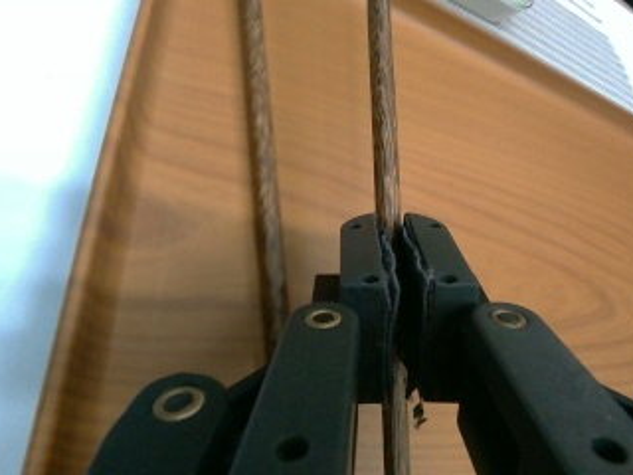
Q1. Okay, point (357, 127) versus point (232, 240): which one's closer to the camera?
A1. point (232, 240)

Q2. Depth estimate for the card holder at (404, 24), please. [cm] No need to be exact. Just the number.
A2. Not visible.

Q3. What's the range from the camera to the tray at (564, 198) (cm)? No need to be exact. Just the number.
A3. 21

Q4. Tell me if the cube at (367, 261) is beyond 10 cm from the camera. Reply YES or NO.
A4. Not in view.

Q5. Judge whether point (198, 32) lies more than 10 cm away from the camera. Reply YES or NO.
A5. YES.

